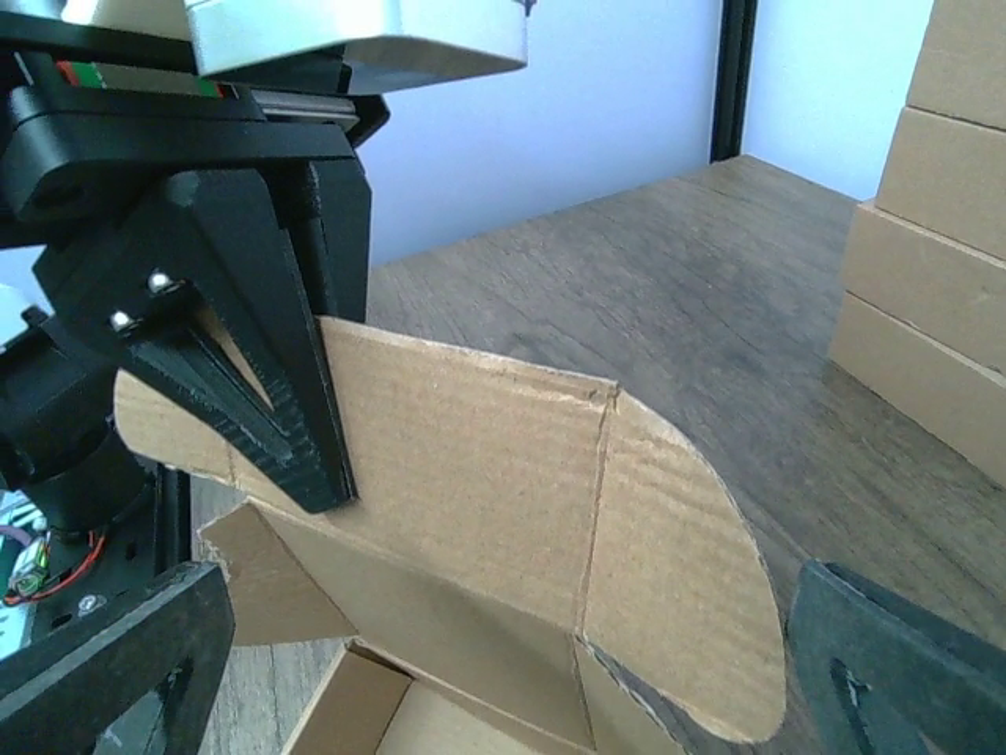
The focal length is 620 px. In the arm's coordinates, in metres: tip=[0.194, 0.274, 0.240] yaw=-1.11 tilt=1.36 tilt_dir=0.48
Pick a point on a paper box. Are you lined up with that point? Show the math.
Paper box: at (945, 172)
Where the gripper would land, going straight down: below the picture
Error right in the picture ≈ 0.237 m
Error up in the picture ≈ 0.284 m
Picture right, in the arm's axes = (cos(yaw), sin(yaw)) = (cos(-1.11), sin(-1.11)) = (0.445, -0.896)
Picture up, in the arm's axes = (-sin(yaw), cos(yaw)) = (0.896, 0.445)
Move = error right × picture right + error up × picture up = 0.237 × (0.445, -0.896) + 0.284 × (0.896, 0.445) = (0.360, -0.086) m
Goal = tip + move = (0.194, 0.274) + (0.360, -0.086) = (0.554, 0.188) m
Distance to move = √(0.360² + (-0.086)²) = 0.370 m
Lined up (within 0.02 m)? 0.370 ≥ 0.02, so no
